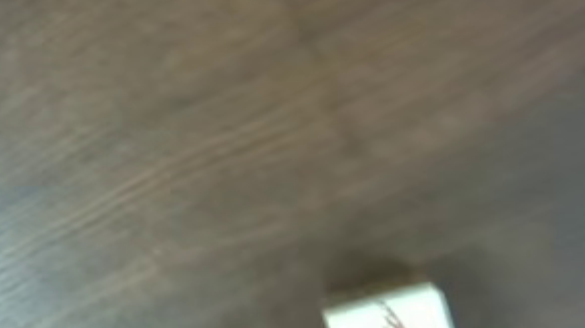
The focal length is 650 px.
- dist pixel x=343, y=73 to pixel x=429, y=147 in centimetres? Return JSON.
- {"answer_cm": 3.4}
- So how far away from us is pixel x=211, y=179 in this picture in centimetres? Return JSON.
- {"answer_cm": 20.9}
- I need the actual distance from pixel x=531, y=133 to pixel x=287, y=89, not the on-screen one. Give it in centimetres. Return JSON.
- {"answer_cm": 7.2}
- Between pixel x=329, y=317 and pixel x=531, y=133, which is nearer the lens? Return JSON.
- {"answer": "pixel x=329, y=317"}
